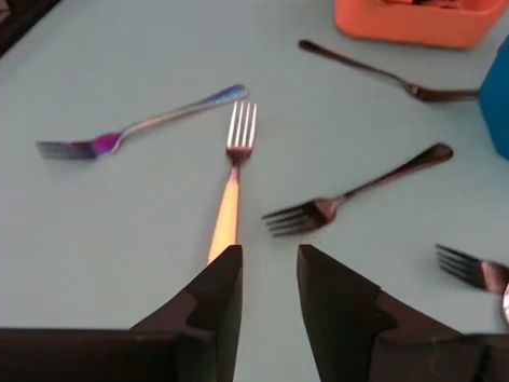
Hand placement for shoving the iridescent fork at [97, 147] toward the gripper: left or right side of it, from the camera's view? left
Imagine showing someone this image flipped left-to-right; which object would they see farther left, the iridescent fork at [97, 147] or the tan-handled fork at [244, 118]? the tan-handled fork
